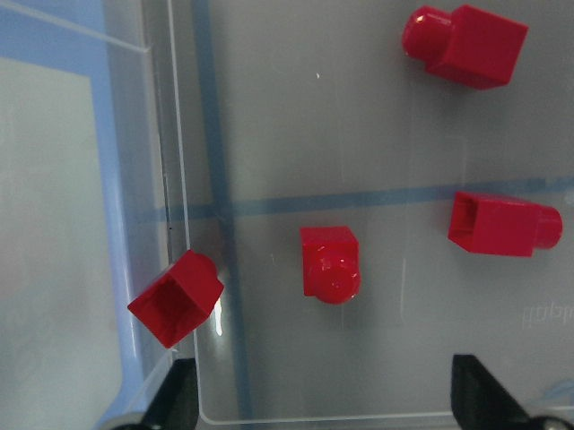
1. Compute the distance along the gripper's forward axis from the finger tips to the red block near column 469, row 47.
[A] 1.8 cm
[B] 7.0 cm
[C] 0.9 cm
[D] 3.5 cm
[B]
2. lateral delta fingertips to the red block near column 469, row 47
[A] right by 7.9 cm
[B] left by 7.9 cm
[A]
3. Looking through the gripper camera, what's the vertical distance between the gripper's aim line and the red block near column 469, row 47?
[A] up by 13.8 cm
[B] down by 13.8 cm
[A]
